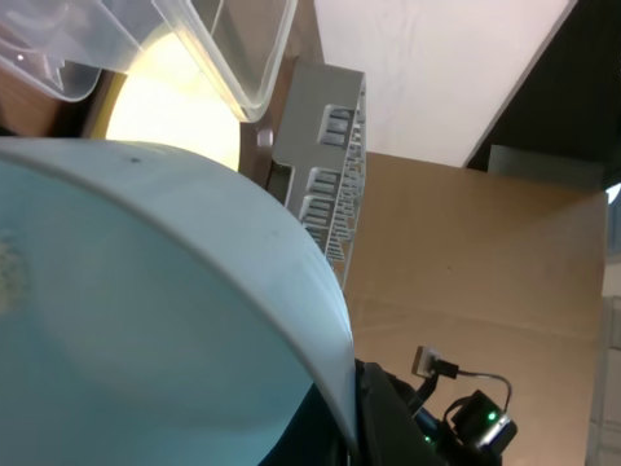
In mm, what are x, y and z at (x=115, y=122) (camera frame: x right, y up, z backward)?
(-103, 59, -233)

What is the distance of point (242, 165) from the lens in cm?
47.5

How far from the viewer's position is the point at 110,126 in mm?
226

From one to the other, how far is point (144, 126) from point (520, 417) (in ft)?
3.704

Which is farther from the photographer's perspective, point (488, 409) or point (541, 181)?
point (541, 181)

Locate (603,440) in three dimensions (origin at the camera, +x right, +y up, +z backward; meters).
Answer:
(1.847, -1.312, -2.470)

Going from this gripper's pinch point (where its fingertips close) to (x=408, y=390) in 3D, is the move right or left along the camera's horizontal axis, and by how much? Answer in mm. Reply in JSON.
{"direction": "right", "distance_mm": 117}

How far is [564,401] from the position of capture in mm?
1016

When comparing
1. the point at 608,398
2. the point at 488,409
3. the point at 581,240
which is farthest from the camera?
the point at 608,398

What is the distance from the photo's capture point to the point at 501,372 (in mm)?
1050

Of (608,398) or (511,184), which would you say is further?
(608,398)

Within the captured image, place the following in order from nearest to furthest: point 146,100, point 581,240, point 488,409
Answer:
point 146,100, point 488,409, point 581,240

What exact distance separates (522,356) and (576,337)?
152mm

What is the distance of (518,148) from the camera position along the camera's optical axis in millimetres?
1034

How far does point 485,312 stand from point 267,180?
77.9 centimetres

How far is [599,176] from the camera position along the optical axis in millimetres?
1049

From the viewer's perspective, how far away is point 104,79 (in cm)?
23.1

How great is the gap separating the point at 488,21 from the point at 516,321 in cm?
76.9

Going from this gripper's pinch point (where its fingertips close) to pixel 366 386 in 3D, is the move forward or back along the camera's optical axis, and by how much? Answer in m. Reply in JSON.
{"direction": "back", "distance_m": 0.019}

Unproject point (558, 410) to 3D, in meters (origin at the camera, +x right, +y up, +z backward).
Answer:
(0.634, -0.456, -1.015)

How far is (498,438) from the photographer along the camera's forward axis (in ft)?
1.732

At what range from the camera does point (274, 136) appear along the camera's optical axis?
0.573 m

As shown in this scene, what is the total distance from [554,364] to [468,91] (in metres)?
0.737

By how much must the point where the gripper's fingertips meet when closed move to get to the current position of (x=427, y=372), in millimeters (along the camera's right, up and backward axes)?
(153, -156, -466)

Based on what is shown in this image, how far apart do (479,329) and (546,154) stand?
499 mm

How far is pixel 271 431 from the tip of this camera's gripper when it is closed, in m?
0.059
